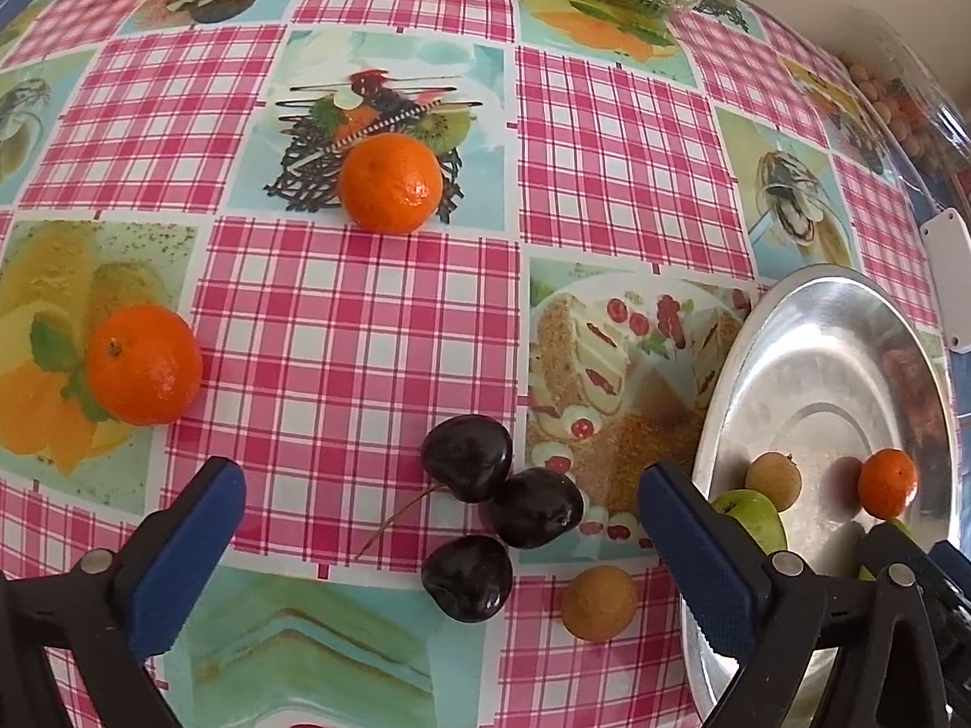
Moving the steel bowl at (829, 379) the least distance sideways to touch a side border, which border, left or right, would it touch?
right

Suppose the image is mirrored across its horizontal midline. Is the steel bowl at (829, 379) then right or left of centre?
right

